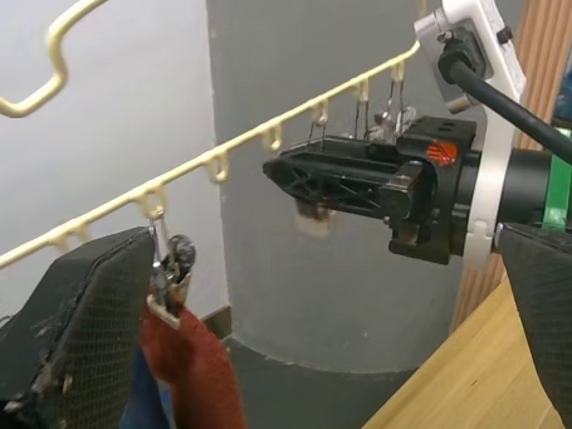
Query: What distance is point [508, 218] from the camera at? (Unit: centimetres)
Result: 19.9 cm.
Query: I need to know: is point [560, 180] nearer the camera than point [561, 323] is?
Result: No.
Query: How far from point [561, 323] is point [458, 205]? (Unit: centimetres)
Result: 12.6 cm.
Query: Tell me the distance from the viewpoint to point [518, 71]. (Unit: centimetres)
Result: 20.0 cm.
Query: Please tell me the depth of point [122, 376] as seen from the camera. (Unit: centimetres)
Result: 8.0 cm.
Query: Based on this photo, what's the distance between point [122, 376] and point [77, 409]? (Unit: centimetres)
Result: 1.4 cm.
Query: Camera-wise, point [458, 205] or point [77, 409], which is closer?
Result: Point [77, 409].
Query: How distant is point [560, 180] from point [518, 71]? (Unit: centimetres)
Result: 4.8 cm.
